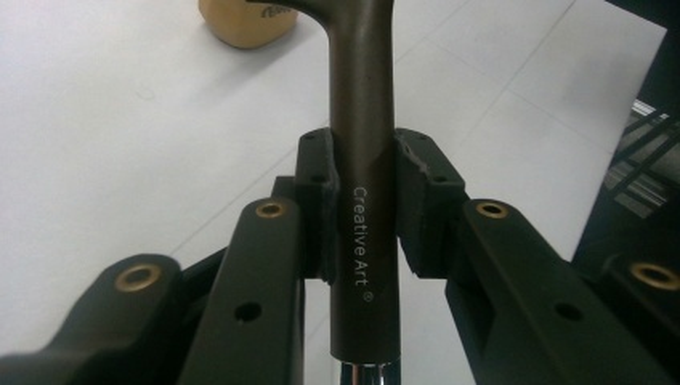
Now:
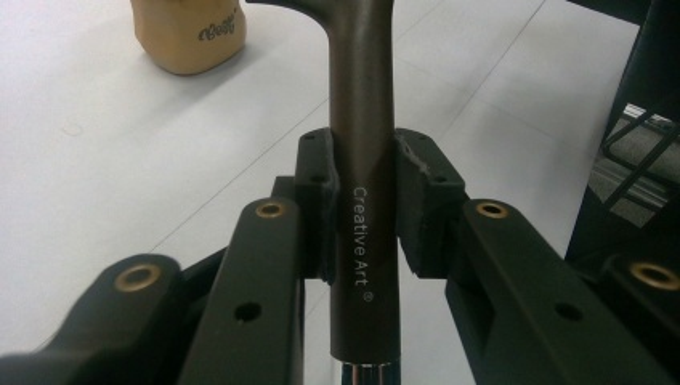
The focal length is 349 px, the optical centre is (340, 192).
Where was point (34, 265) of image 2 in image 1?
[125, 214]
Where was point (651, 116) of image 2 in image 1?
[660, 115]
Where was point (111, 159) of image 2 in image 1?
[182, 124]
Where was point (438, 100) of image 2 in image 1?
[474, 89]
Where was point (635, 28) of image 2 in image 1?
[664, 30]
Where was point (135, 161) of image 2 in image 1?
[203, 127]
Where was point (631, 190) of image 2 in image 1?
[631, 186]
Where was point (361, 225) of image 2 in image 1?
moved
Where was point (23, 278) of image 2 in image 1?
[118, 224]
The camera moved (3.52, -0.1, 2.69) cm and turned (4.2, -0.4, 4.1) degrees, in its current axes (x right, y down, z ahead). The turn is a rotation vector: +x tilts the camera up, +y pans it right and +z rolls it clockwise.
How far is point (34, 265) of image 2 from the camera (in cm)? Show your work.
In image 1: (125, 214)
Lens distortion: small
With the camera's turn undone = (125, 214) rotated by (-4.2, 0.4, -4.1) degrees = (129, 255)
Parallax in x = 129 − 34 = 95 px
Pixels from centre = 129 − 340 = -211 px
Depth = (focal length × move right − pixels from centre × move ahead) ÷ parallax = (349 × 3.52 − (-211) × 2.69) ÷ 95 = (1228.48 − (-567.59)) ÷ 95 = 1796.07 ÷ 95 = 18.9 cm
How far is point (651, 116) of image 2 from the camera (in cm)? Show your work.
In image 1: (660, 115)
Lens distortion: small
With the camera's turn undone = (660, 115) rotated by (-4.2, 0.4, -4.1) degrees = (654, 119)
Parallax in x = 654 − 651 = 3 px, too small to triangulate
Depth by eye ≈ 111.3 cm
